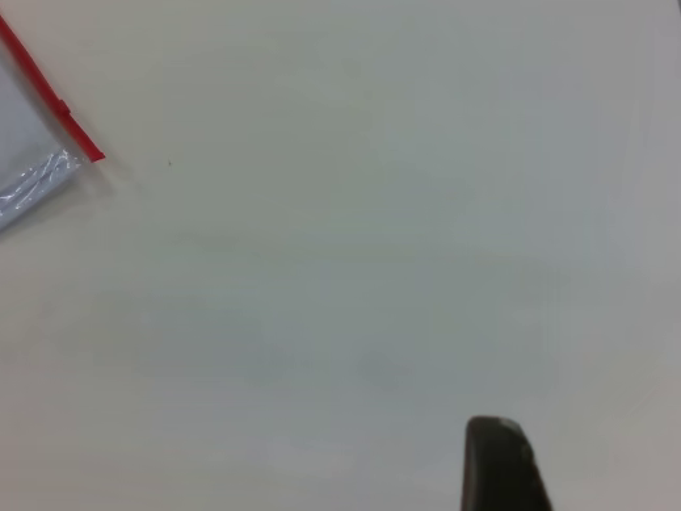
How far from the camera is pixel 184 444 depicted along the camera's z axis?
0.469 metres

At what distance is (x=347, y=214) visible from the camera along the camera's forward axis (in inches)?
22.02

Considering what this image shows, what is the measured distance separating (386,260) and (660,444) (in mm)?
202

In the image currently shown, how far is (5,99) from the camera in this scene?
0.588 meters

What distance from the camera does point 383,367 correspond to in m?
0.502

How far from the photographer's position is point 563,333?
1.718 ft

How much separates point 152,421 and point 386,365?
14.6 cm

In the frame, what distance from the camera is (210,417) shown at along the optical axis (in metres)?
0.478

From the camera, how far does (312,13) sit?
658mm

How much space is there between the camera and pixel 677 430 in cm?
49.5

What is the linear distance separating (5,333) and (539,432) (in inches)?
13.17

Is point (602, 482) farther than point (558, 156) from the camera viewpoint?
No

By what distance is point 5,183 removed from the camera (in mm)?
553

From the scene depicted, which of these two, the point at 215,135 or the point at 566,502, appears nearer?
the point at 566,502

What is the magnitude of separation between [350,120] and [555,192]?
6.27 inches

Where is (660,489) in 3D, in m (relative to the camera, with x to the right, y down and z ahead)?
(0.187, 0.137, 0.476)

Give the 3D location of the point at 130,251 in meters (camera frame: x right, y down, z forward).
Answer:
(-0.141, -0.003, 0.533)

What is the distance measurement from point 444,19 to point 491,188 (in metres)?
0.172

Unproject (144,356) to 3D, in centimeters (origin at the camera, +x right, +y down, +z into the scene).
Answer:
(-12.2, 6.3, 49.5)

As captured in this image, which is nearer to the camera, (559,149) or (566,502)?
(566,502)

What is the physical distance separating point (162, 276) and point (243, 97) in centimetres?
16.4
